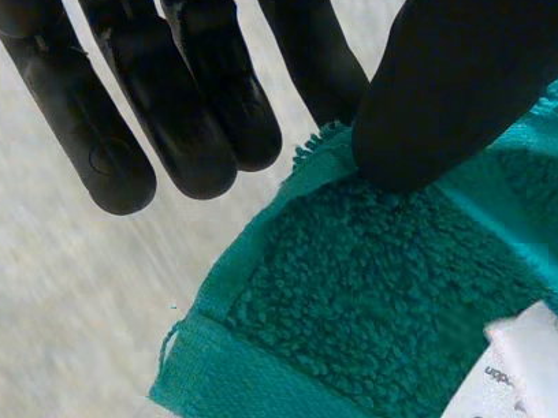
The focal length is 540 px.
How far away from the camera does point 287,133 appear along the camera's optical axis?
0.728 metres

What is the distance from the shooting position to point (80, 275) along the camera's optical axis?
23.32 inches

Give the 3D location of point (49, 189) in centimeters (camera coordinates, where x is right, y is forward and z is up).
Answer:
(-25.6, 59.2, 2.2)

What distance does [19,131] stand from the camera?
0.587 meters

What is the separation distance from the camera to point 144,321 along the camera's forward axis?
0.615 m

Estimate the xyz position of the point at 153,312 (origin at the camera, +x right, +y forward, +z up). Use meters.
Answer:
(-0.146, 0.621, -0.120)

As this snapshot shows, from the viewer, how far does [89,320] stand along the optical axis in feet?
1.936

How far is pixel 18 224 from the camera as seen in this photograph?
0.573 metres

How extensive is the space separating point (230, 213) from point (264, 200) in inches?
2.02

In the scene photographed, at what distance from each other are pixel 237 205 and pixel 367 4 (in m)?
0.384

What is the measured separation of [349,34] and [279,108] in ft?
0.569

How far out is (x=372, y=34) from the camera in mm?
814

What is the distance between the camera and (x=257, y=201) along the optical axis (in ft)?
2.285

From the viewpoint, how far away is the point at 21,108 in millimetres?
590

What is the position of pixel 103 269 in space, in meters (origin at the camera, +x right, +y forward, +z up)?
(-0.199, 0.604, -0.069)
